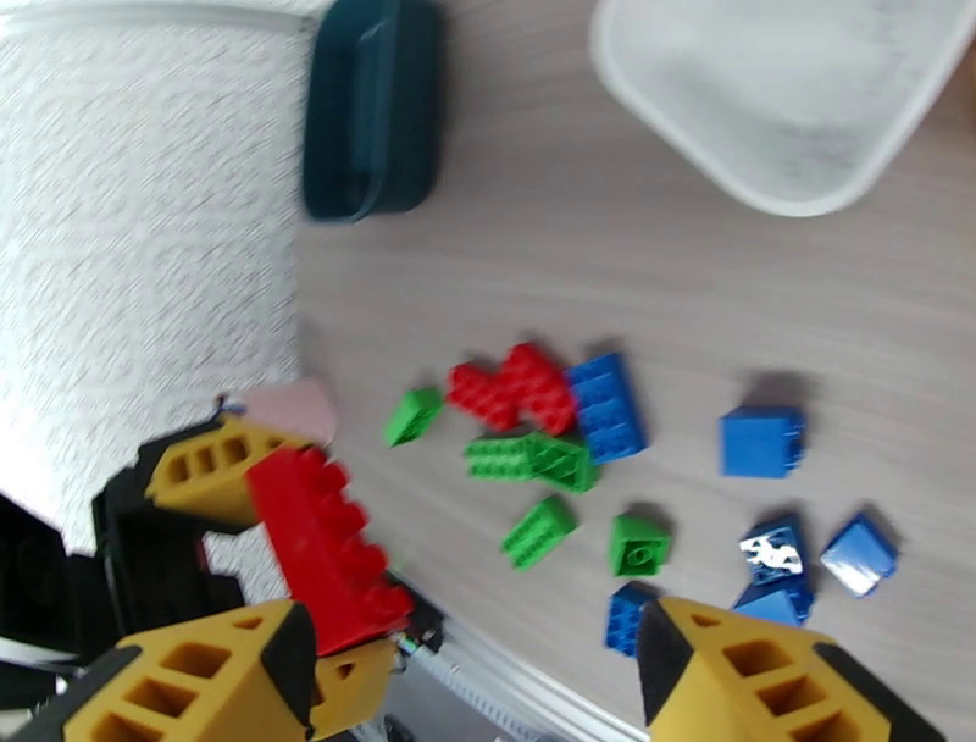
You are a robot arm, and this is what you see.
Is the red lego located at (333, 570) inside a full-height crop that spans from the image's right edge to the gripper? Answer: no
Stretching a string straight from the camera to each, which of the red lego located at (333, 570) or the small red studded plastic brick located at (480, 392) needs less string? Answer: the red lego
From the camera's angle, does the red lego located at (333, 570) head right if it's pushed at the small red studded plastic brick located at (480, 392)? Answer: yes
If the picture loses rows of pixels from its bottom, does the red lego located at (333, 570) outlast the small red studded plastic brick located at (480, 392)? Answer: no
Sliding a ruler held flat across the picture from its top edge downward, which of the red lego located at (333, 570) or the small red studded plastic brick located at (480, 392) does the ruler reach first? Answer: the small red studded plastic brick
